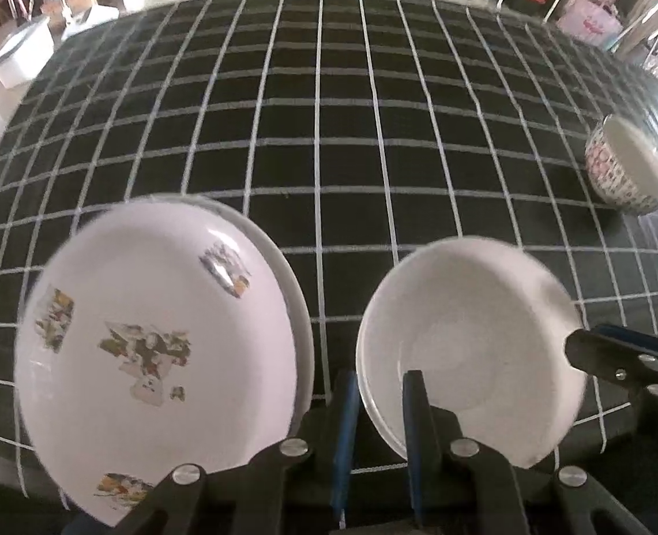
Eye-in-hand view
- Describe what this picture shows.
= A wrist or gripper camera looks down at a decorated plate stacked on another dish, a plain bowl and a patterned cup on a checked cloth, with dark gripper fingers at the bottom edge.
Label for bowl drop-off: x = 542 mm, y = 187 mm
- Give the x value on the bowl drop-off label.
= The x value is 542 mm.
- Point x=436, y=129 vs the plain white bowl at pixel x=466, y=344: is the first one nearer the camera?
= Nope
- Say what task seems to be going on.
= The gripper seems to be handling or arranging dishes on a table.
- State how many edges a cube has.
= A cube has 12 edges.
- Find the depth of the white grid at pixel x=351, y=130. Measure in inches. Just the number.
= 10.6
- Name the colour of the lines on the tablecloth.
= The lines are white.
